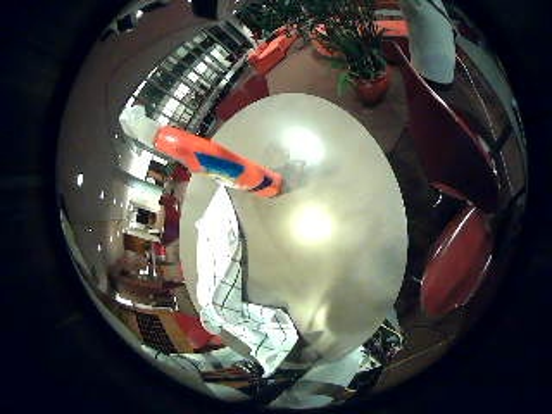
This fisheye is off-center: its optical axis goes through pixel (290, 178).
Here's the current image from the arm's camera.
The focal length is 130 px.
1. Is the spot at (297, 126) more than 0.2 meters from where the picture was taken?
Yes.
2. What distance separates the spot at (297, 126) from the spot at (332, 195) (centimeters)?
18.6 centimeters.
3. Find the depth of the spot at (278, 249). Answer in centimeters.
21.6 centimeters.
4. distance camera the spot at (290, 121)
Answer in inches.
12.7 inches.
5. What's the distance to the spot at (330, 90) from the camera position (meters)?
1.423 meters.
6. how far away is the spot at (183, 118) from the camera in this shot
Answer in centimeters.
343.9 centimeters.
